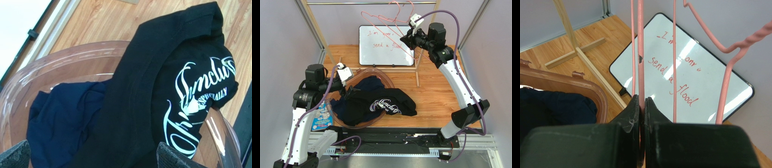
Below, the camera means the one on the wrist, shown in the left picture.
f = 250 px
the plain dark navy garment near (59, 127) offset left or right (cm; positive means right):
-6.7
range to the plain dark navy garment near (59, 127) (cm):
46.2
